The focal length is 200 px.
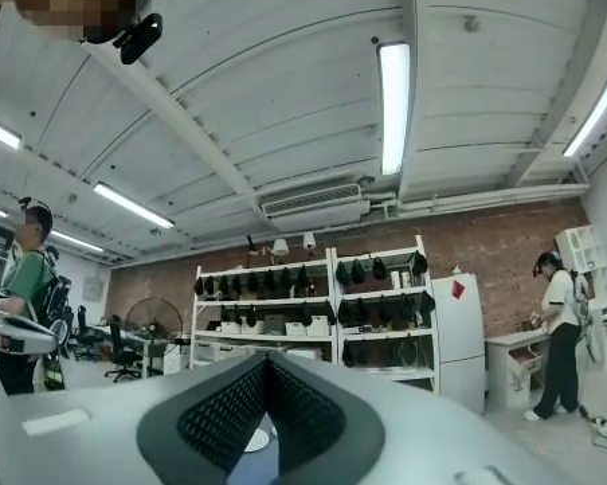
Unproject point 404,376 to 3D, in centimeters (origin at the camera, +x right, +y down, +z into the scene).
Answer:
(106.4, 132.1, 174.0)

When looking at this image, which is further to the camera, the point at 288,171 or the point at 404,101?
the point at 288,171

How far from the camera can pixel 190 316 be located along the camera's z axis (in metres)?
3.330

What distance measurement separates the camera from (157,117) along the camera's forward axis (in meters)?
1.457

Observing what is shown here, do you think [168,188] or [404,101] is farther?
[168,188]

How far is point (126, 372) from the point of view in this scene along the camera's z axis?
234.1 cm

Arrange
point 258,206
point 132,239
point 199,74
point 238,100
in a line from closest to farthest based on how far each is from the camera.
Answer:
1. point 199,74
2. point 238,100
3. point 258,206
4. point 132,239

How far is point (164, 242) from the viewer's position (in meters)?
3.941

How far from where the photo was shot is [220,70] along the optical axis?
1.237m

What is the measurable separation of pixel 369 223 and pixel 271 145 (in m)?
1.852

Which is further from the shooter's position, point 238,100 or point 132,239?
point 132,239

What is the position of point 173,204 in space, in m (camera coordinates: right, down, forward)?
(-2.036, -0.627, 2.795)

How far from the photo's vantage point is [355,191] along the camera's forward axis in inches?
98.07

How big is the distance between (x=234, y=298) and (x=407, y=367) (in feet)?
7.422

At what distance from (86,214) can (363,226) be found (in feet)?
16.547

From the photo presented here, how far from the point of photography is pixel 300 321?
211.3 cm

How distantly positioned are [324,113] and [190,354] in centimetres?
381.3

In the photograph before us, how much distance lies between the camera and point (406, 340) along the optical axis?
189.6cm

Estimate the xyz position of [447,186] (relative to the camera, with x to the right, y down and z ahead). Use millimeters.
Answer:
(2217, -864, 2805)

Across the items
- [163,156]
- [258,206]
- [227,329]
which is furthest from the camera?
[258,206]

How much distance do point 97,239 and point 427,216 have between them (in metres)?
6.709

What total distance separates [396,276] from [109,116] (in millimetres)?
3397

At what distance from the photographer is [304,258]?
3172 millimetres
